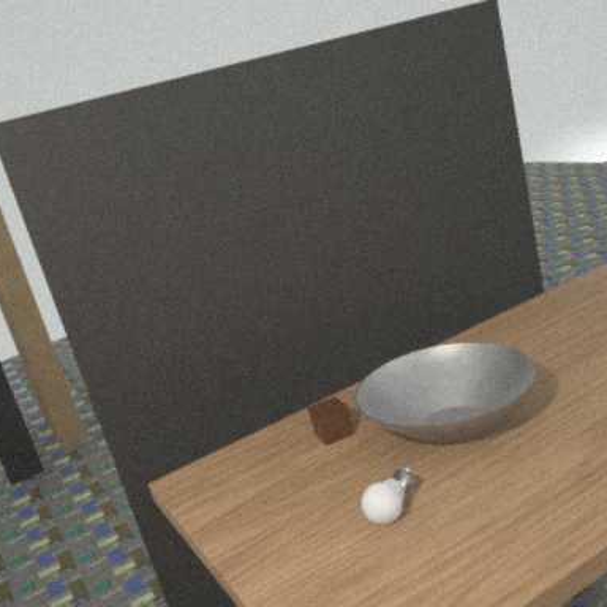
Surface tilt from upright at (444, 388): 52°
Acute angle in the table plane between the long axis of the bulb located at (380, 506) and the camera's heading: 41°
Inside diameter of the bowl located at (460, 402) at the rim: 23.2 cm
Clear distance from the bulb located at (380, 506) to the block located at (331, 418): 16.9 cm
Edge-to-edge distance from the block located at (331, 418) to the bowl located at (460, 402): 2.6 cm
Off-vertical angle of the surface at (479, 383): 51°
